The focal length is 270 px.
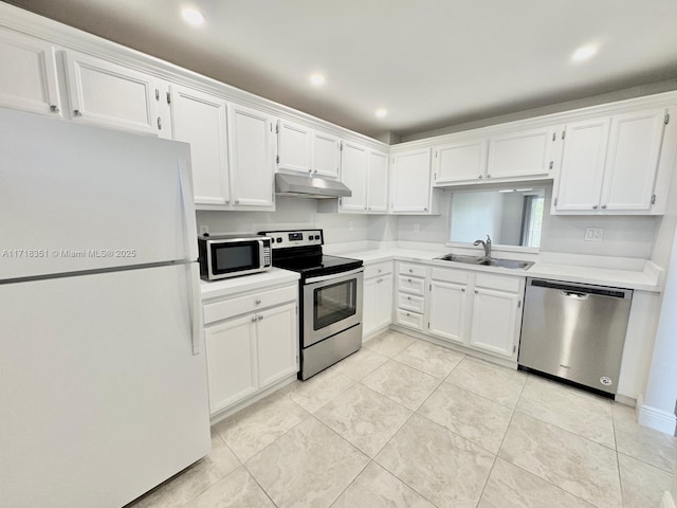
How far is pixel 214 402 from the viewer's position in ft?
5.82

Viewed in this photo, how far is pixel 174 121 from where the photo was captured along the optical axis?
1782 millimetres

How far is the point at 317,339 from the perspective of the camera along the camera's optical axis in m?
2.38

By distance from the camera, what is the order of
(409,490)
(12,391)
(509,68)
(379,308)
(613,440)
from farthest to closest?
1. (379,308)
2. (509,68)
3. (613,440)
4. (409,490)
5. (12,391)

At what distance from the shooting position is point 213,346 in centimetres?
173

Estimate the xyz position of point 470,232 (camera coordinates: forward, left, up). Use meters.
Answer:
(3.33, -1.61, 0.27)

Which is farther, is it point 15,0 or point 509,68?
point 509,68

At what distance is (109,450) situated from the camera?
1.20m

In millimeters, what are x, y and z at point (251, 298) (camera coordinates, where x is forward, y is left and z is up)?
(1897, 608, -313)

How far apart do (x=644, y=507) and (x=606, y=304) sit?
1245 millimetres

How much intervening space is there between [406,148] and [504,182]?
120cm

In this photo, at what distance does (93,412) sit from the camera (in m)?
1.14

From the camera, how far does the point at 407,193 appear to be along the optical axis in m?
3.48

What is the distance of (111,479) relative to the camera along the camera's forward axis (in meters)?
1.22

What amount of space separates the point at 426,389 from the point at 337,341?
858mm

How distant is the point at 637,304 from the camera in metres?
1.98

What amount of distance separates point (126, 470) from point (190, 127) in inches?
77.0

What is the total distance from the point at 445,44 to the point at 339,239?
2.17 metres

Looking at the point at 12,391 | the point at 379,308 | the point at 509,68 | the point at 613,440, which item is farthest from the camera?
the point at 379,308

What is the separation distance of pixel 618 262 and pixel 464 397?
185 centimetres

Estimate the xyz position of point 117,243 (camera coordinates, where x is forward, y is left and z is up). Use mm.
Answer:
(1150, 932, 42)

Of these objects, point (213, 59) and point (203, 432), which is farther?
point (213, 59)

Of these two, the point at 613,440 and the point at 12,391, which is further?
the point at 613,440
